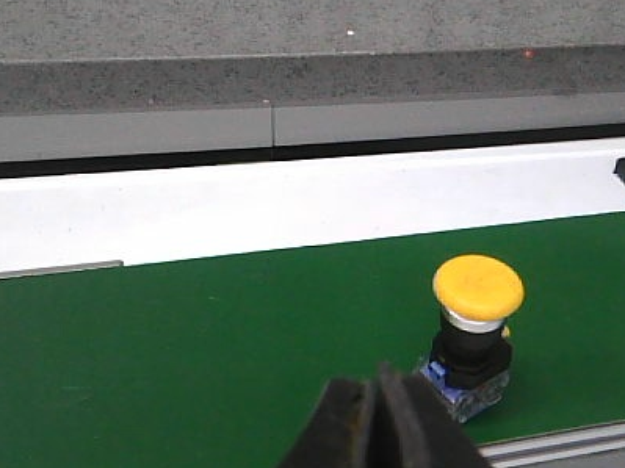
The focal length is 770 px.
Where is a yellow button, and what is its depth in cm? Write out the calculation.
Position in the image: (480, 287)
Edge pixels: (434, 287), (522, 287)
Apparent size = 522 - 434 = 88 px
Actual size ≈ 3.6 cm
Depth = focal length * actual size / apparent size = 770 * 3.6 / 88 = 31.5 cm
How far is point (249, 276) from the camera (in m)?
0.424
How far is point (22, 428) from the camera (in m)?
0.343
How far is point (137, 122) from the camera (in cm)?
57.7
